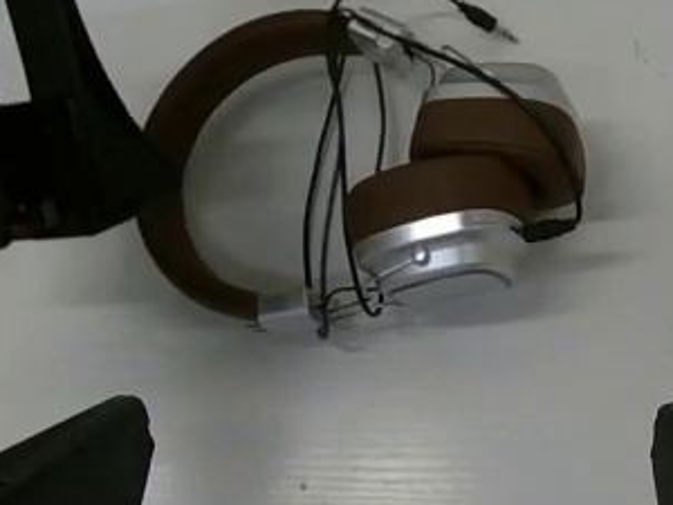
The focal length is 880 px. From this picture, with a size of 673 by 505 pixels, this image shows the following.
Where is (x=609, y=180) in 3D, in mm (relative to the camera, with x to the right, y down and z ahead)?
(126, -33, 398)

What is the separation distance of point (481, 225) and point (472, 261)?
1.4 cm

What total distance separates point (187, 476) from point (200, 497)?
1.2cm

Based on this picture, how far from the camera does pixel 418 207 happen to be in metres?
0.338

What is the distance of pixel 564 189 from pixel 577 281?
0.178 feet

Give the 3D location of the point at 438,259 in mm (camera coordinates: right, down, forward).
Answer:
(40, 3, 337)

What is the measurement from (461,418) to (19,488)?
0.294m

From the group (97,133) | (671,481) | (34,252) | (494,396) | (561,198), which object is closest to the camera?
(671,481)

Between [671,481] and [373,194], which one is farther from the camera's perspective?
[373,194]

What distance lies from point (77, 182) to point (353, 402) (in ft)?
0.506

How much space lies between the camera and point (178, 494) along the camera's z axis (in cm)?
40.7

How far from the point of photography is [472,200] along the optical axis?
334 mm

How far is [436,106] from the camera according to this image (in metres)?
0.358

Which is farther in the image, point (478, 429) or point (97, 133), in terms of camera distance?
point (478, 429)

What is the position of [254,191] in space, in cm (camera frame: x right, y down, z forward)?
(-3.9, -2.9, 44.6)

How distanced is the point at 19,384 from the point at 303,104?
198 mm

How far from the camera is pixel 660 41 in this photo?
16.27 inches

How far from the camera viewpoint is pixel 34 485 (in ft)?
0.364

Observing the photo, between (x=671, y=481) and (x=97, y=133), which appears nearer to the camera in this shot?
(x=671, y=481)

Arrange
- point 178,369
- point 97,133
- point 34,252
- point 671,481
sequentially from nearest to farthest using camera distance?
point 671,481
point 97,133
point 178,369
point 34,252

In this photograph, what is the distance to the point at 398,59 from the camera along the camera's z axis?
0.423 meters

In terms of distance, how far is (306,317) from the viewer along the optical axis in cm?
37.7

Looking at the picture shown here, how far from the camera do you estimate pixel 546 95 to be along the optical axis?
35.0 cm
